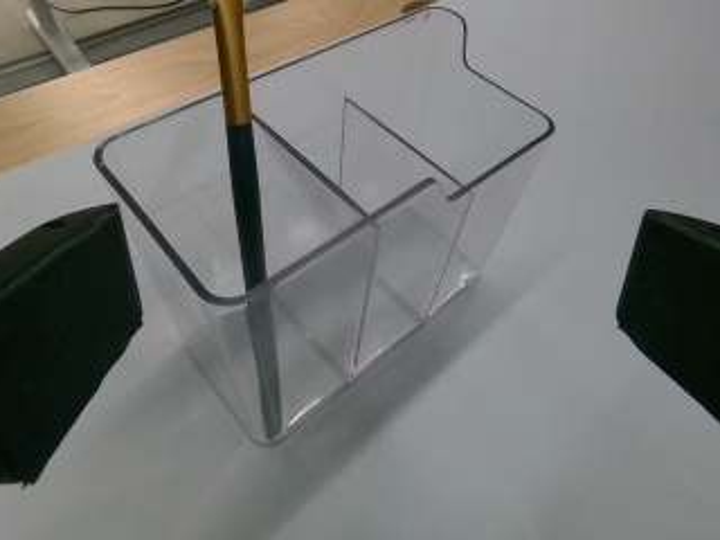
Query: Please report the distance between the lens and the spot at column 619, row 392.
Result: Approximately 202 mm
Query: From the camera, how far is the spot at column 714, row 210?
Result: Approximately 270 mm
Query: What's the camera depth reading for the spot at column 507, row 46?
Result: Approximately 357 mm
Query: Which of the two, the spot at column 511, row 86 or the spot at column 451, row 77, is further from the camera?
Result: The spot at column 511, row 86
Query: Depth of the spot at column 419, row 293 from the viewer?
Result: Approximately 175 mm
Query: From the camera, how far is the spot at column 149, row 41?
Result: Approximately 1438 mm
